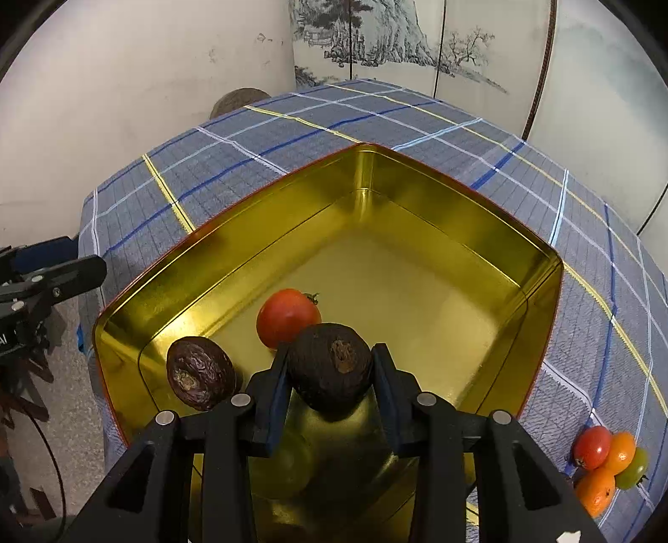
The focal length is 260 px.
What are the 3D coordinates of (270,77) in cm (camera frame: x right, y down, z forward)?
(-40.0, -126.3, 129.8)

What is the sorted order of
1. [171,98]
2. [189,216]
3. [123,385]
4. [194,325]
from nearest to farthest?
[123,385]
[194,325]
[189,216]
[171,98]

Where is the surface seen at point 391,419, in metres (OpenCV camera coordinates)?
(0.019, 0.047, 0.072)

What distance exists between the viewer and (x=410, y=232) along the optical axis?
19.2 cm

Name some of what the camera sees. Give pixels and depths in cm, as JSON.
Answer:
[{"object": "tomato", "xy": [284, 316], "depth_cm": 12.2}, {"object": "dark fruit", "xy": [329, 365], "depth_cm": 9.5}, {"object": "gold tin", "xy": [418, 183], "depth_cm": 18.1}]

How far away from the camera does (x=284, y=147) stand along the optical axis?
0.286 metres

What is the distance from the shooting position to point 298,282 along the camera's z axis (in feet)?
0.548

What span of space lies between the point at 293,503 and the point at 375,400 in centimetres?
7.1

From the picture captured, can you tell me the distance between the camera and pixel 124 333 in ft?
0.371

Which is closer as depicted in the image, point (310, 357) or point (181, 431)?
point (181, 431)

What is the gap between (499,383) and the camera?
0.364 feet

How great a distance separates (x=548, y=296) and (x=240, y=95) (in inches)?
65.93

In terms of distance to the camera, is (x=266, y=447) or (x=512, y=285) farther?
(x=512, y=285)

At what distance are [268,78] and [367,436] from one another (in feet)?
6.017

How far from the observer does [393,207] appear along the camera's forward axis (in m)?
0.208

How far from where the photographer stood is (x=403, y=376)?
0.288 feet

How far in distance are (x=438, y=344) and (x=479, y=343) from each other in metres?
0.029

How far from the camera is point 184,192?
24.1 centimetres
